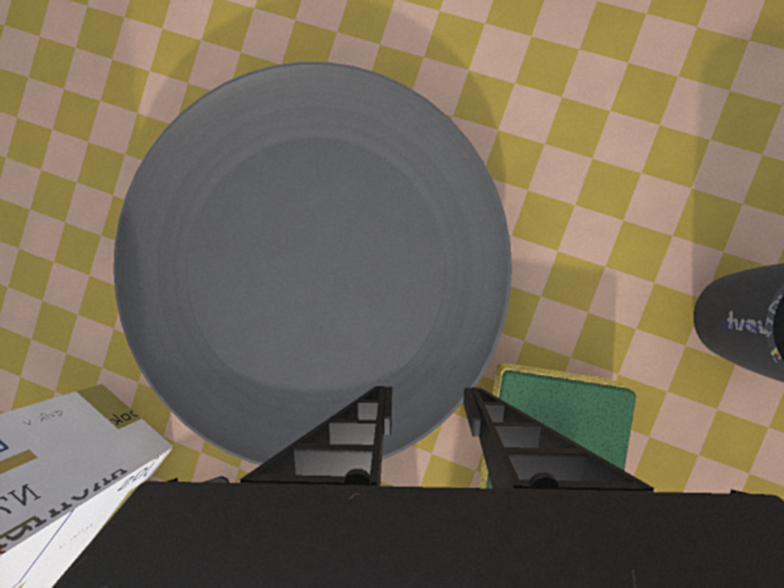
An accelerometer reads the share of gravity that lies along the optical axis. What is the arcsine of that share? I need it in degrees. 84°
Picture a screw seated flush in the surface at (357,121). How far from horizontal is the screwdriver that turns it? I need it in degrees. 68°
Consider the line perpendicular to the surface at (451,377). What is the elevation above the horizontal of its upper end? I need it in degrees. 62°
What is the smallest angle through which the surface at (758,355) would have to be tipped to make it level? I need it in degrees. 89°
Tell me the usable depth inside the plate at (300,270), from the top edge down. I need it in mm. 17mm
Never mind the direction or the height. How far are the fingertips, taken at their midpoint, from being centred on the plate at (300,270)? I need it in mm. 82mm
